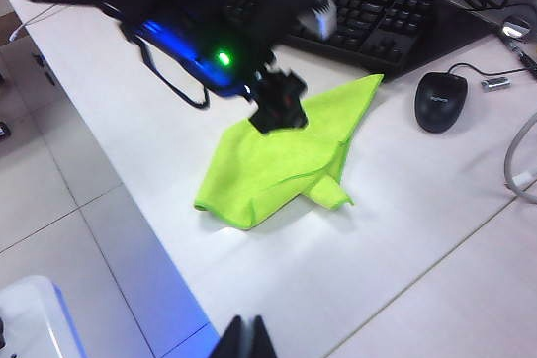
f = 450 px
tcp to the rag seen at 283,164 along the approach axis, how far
39.1 cm.
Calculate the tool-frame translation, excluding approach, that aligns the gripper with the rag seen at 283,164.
Left 0.6 cm, down 22.2 cm.
